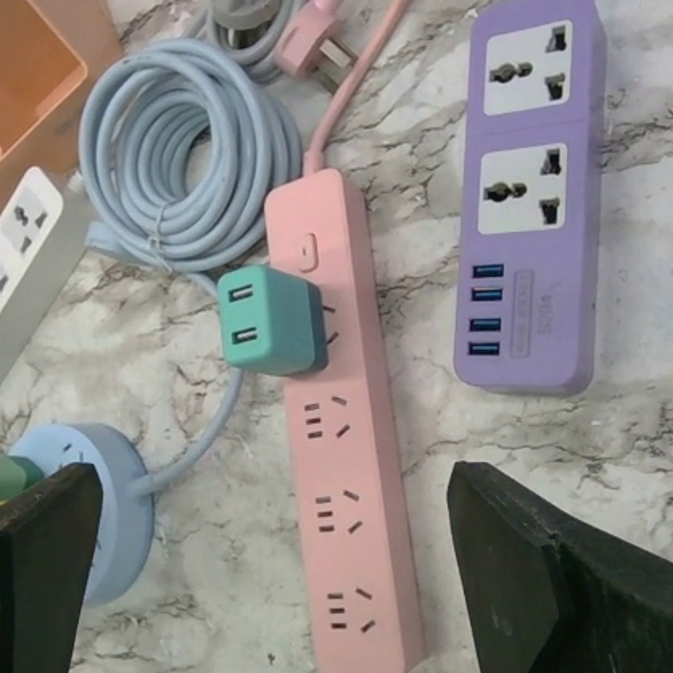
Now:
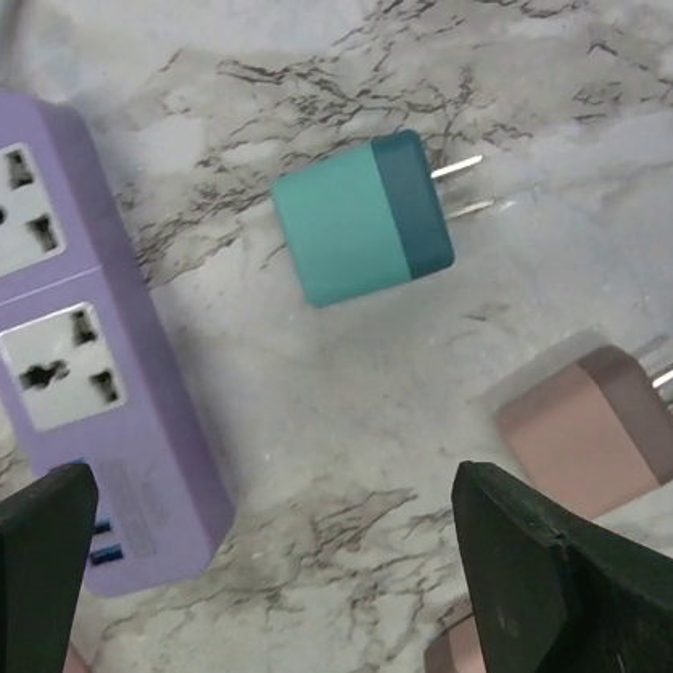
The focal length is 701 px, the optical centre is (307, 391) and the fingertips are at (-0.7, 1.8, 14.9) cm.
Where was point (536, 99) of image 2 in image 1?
out of view
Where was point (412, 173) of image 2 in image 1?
out of view
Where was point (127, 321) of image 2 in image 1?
[589, 168]
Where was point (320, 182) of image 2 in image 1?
out of view
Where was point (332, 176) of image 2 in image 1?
out of view
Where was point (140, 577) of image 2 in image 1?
[506, 374]
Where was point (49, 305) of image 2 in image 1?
[534, 139]
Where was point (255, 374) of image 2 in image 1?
[665, 262]
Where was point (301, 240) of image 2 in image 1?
out of view
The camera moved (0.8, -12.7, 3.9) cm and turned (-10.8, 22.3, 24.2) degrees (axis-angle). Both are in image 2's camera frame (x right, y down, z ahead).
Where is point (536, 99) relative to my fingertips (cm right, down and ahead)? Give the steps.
In image 1: out of view, so can't triangulate
Depth ~ 21.1 cm
Right of the camera ~ 7.0 cm
Down from the camera ~ -8.9 cm
Offset = (right, down, depth) - fingertips = (7.0, -8.9, 21.1) - (-0.7, 1.8, 14.9) = (7.7, -10.7, 6.2) cm
Between the fingers? no
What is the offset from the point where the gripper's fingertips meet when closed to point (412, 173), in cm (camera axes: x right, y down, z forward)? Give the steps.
In image 1: out of view, so can't triangulate
Depth ~ 19.5 cm
Right of the camera = (x - centre x) * depth / focal length = (412 - 307) * 19.5 / 701 = 2.9 cm
Down from the camera = (y - centre y) * depth / focal length = (173 - 391) * 19.5 / 701 = -6.1 cm
Offset = (right, down, depth) - fingertips = (2.9, -6.1, 19.5) - (-0.7, 1.8, 14.9) = (3.6, -7.9, 4.6) cm
Between the fingers? no
